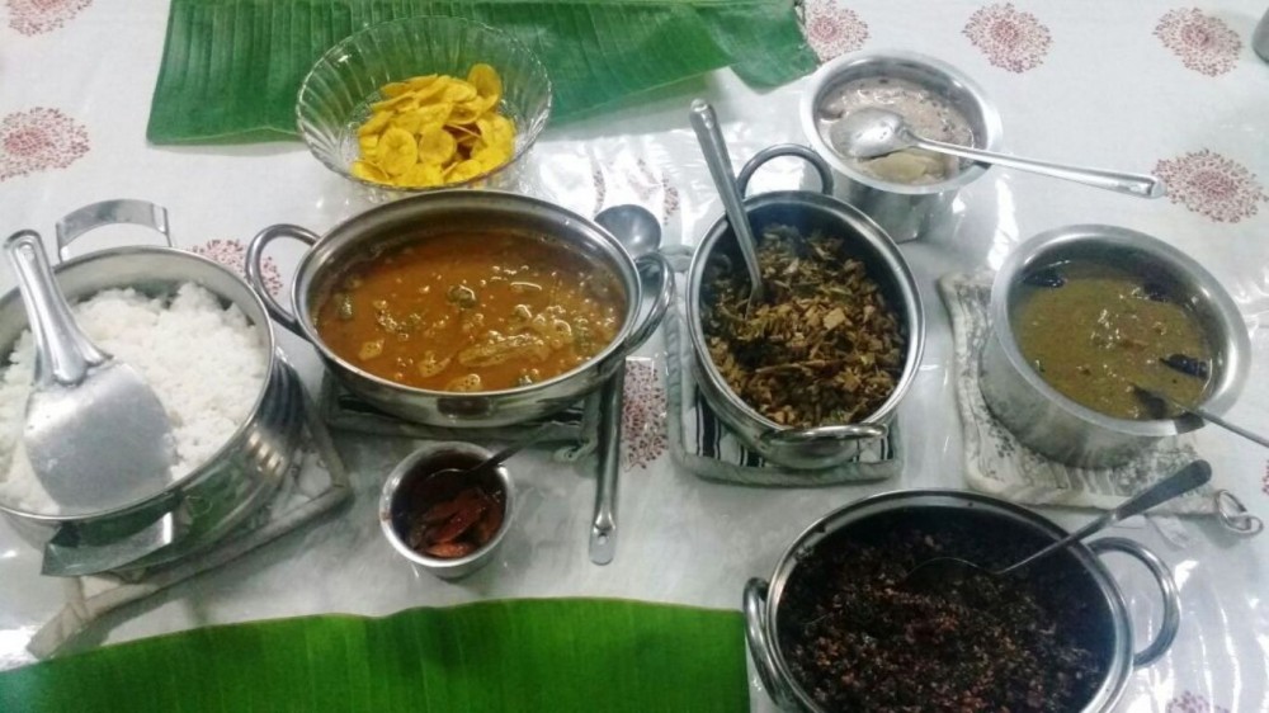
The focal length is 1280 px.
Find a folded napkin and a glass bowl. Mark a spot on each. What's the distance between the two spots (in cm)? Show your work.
Folded napkin: at (258, 530), depth ≈ 77.3 cm
Glass bowl: at (407, 60), depth ≈ 96.8 cm
Difference in the image plane ≈ 33.3 cm
Depth difference = 96.8 − 77.3 = 19.5 cm
Total distance = √(difference in the image plane² + depth difference²) = √(33.3² + 19.5²) = 38.6 cm
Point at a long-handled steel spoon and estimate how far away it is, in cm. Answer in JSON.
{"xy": [613, 391], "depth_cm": 83.3}
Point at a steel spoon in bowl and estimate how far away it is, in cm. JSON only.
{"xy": [900, 137], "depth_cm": 90.7}
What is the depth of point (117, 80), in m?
0.98
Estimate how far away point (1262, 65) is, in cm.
104.9
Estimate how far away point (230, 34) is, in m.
0.98
